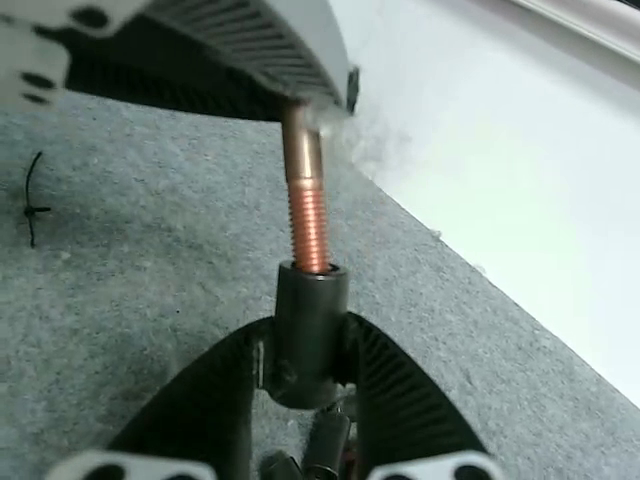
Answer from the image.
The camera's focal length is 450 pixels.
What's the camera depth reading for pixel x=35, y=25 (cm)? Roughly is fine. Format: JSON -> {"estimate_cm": 8}
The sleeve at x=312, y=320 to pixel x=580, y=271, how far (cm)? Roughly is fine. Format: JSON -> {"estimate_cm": 42}
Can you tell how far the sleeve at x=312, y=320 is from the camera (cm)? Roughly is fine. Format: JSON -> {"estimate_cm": 11}
